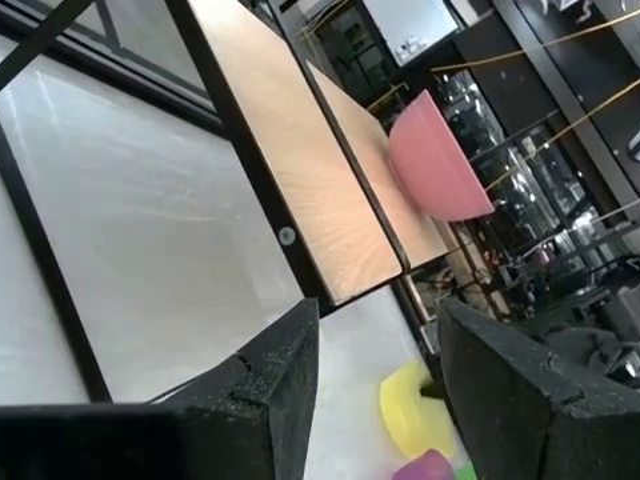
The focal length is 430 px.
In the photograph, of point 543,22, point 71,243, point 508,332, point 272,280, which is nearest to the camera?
point 508,332

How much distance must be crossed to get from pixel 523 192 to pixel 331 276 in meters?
3.515

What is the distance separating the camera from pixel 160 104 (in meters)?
0.406

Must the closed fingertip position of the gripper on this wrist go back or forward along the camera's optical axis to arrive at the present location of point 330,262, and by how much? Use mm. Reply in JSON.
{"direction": "forward", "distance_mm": 80}

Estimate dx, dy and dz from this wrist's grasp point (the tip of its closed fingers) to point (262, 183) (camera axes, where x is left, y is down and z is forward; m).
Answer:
(0.039, -0.044, 0.076)

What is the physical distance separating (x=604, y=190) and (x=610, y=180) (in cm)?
7.7

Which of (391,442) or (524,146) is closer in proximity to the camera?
(391,442)

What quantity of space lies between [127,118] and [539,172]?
11.443ft

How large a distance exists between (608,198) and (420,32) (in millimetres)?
1930

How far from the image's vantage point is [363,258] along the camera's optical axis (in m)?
0.231

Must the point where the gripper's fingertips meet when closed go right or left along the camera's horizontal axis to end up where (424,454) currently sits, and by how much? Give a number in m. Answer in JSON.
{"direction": "right", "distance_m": 0.106}

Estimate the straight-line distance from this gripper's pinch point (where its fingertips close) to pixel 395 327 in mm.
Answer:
587

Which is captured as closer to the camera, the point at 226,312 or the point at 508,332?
the point at 508,332

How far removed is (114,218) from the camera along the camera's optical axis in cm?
29.9

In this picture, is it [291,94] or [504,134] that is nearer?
[291,94]

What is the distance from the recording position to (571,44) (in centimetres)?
318.0

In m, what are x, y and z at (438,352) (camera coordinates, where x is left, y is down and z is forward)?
(-0.200, 0.191, 0.720)

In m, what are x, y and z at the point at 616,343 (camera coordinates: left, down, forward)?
(-0.275, 0.096, 0.384)

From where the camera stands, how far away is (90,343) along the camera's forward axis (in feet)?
0.780

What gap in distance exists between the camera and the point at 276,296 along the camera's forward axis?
42.8cm

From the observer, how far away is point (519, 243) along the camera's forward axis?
324.2cm

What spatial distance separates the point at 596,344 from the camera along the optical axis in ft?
1.273

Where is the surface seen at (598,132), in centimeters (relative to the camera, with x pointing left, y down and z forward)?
(-212.3, -81.9, 318.5)

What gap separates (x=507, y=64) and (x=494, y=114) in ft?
1.292

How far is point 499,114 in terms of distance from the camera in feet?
10.869

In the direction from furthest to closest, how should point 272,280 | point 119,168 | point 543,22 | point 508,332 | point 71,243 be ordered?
point 543,22 > point 272,280 > point 119,168 > point 71,243 > point 508,332

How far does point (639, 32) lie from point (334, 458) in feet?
13.030
